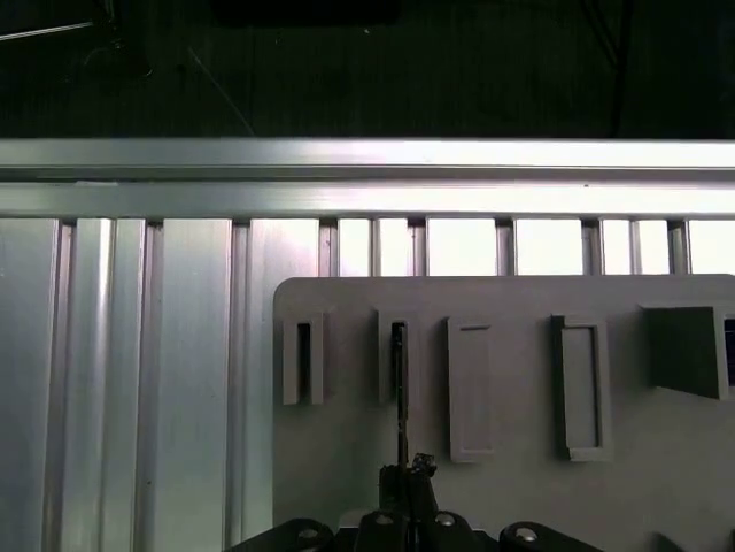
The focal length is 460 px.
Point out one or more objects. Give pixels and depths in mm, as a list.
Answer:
- ram [401,397]: 163 mm

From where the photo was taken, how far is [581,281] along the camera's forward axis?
0.196 m

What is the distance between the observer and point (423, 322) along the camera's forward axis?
193 millimetres

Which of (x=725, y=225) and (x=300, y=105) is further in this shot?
(x=300, y=105)

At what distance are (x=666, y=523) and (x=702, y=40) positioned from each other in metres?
1.239

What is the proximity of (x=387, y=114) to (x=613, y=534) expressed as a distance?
942 millimetres

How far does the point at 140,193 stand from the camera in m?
0.201

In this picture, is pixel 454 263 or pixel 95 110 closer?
pixel 454 263

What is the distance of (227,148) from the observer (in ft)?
0.658

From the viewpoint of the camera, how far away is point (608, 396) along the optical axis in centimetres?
18.1

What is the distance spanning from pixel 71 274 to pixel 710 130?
125.5cm

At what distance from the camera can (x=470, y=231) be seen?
203 millimetres

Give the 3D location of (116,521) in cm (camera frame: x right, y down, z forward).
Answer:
(-10.8, 10.4, 19.4)

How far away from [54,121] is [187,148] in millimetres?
1074

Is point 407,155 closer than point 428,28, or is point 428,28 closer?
point 407,155

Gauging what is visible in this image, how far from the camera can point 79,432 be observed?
19.5cm

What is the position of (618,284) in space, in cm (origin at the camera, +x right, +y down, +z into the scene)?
(11.0, 0.2, 19.7)

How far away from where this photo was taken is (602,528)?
0.189 m
